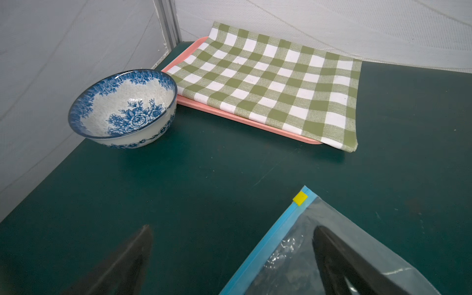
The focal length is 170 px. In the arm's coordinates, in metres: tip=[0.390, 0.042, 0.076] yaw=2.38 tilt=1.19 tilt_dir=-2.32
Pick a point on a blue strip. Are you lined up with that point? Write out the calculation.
Blue strip: at (241, 280)
Spot straight below the gripper: (234, 257)
Error right in the image ≈ 0.005 m
Error up in the image ≈ -0.016 m
Image right, in the arm's axes = (cos(yaw), sin(yaw)) = (cos(2.38), sin(2.38)) = (-0.724, 0.690)
Image up, in the arm's axes = (-sin(yaw), cos(yaw)) = (-0.690, -0.724)
Move = error right · image right + error up · image up = 0.005 · (-0.724, 0.690) + (-0.016) · (-0.690, -0.724) = (0.007, 0.015) m
New position = tip + move = (0.390, 0.042) + (0.007, 0.015) = (0.397, 0.057) m
Length of the move = √(0.007² + 0.015²) = 0.017 m
Lined up (within 0.02 m)? 0.017 < 0.02, so yes
